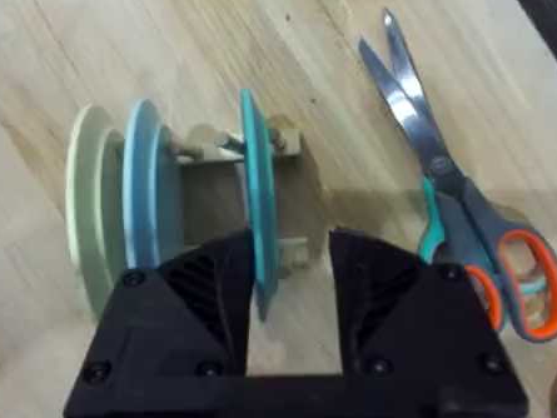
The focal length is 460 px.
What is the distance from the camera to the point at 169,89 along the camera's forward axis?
0.294m

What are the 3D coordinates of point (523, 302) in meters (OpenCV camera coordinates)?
(0.147, 0.056, 0.270)

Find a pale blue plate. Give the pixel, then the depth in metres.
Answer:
[145,177], 0.201 metres

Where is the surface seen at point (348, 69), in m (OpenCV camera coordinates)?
(0.044, -0.088, 0.287)

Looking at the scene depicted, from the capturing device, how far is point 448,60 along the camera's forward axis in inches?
11.14

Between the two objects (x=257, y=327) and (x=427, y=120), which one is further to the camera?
(x=257, y=327)

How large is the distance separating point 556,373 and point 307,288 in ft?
0.558

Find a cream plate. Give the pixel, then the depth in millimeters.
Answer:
[89,208], 194 millimeters

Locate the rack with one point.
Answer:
(234, 147)

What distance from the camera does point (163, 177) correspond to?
0.743ft

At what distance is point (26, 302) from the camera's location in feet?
1.013

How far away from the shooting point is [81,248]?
7.42 inches

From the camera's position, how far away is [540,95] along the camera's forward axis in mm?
281

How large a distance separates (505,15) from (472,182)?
10.7cm

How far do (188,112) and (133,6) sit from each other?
7.5cm

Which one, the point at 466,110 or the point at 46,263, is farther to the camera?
the point at 46,263

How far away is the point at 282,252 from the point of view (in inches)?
11.09

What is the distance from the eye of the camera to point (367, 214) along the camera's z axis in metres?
0.292

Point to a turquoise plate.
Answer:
(257, 188)

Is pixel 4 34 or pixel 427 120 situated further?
pixel 4 34

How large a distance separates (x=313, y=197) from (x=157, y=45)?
0.455 ft
